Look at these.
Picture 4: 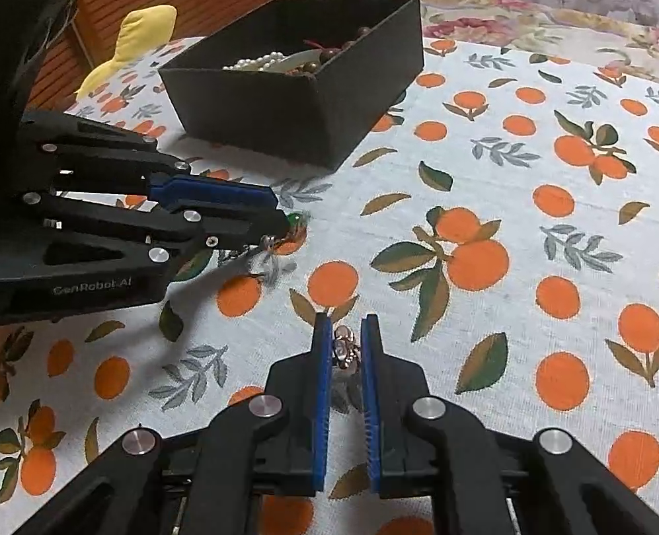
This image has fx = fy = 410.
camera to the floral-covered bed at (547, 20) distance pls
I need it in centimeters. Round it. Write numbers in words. Ninety-one centimetres
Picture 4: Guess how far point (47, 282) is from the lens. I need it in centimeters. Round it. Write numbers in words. Ten centimetres
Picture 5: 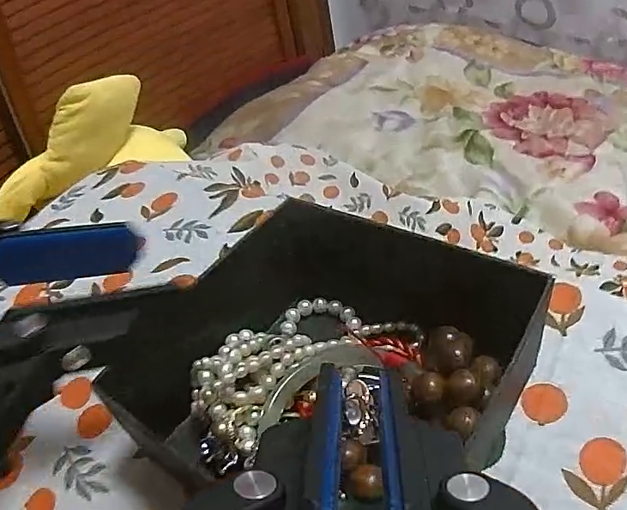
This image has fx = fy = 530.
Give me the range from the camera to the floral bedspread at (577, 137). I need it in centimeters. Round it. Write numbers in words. Eighty-eight centimetres
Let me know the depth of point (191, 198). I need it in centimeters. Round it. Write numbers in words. Thirty-eight centimetres
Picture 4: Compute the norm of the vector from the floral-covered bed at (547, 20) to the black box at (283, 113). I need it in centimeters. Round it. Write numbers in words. One hundred seventeen centimetres
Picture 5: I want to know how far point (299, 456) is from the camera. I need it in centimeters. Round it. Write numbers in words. Nine centimetres
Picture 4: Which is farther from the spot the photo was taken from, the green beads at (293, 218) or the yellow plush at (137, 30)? The yellow plush
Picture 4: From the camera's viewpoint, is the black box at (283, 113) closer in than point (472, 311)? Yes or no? No
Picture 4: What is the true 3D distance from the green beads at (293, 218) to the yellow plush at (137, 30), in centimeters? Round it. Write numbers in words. Fifty-nine centimetres
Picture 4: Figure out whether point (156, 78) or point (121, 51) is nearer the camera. Point (156, 78)
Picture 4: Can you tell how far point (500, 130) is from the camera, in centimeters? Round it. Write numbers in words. Twenty-one centimetres
